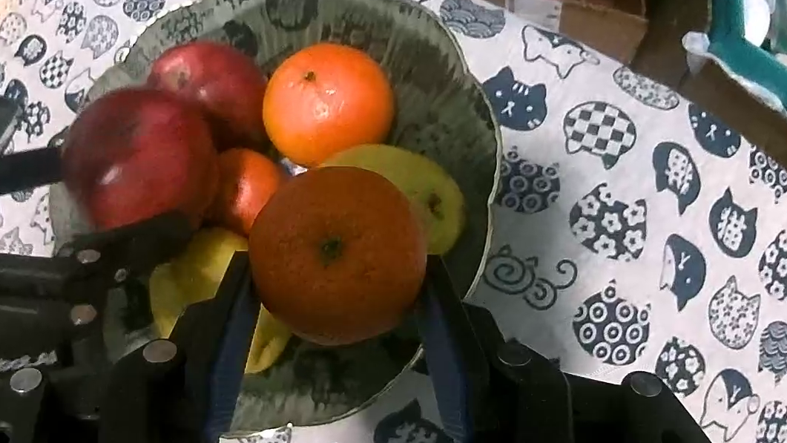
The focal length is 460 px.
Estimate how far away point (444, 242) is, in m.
0.172
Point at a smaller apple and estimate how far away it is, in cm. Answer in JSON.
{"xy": [212, 76], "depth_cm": 22.8}
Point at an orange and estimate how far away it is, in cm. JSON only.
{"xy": [249, 176], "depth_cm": 21.6}
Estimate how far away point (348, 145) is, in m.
0.215
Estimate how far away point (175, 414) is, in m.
0.065
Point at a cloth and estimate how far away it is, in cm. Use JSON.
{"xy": [644, 227], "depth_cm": 18.3}
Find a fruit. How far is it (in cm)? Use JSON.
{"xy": [336, 250], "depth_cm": 9.6}
